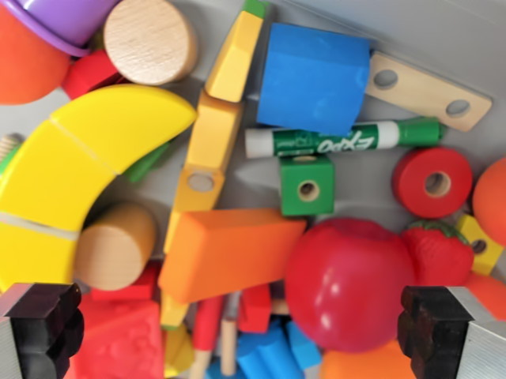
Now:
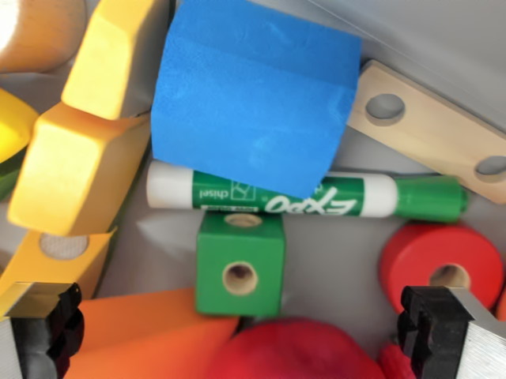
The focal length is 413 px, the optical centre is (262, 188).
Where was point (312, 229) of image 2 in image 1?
[347, 163]
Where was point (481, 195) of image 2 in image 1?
[452, 127]
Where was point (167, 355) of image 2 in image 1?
[271, 241]
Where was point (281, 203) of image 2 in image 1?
[327, 145]
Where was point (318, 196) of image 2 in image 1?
[350, 137]
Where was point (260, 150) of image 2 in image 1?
[320, 107]
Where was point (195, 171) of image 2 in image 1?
[274, 132]
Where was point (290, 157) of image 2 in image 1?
[336, 109]
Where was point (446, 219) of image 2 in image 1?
[431, 144]
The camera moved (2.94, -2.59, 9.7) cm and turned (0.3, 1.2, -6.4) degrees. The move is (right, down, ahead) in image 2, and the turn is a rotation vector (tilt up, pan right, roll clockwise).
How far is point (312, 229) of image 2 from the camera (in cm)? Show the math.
Same point in image 1: (347, 163)
Lens distortion: small
Without the rotation = (347, 163) rotated by (-0.3, -1.2, 6.4) degrees = (340, 174)
Parallax in y = 174 − 229 = -55 px
Pixels from centre = 174 − 188 = -14 px
Depth = (focal length × move down − pixels from centre × move ahead) / parallax = (413 × (-2.59) − (-14) × 9.7) / (-55) = (-1069.67 − (-135.8)) / (-55) = -933.87 / (-55) = 17.0 cm
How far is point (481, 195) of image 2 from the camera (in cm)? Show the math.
Same point in image 1: (452, 127)
Lens distortion: small
Without the rotation = (452, 127) rotated by (-0.3, -1.2, 6.4) degrees = (447, 151)
Parallax in y = 151 − 195 = -44 px
Pixels from centre = 151 − 188 = -37 px
Depth = (focal length × move down − pixels from centre × move ahead) / parallax = (413 × (-2.59) − (-37) × 9.7) / (-44) = (-1069.67 − (-358.9)) / (-44) = -710.77 / (-44) = 16.2 cm
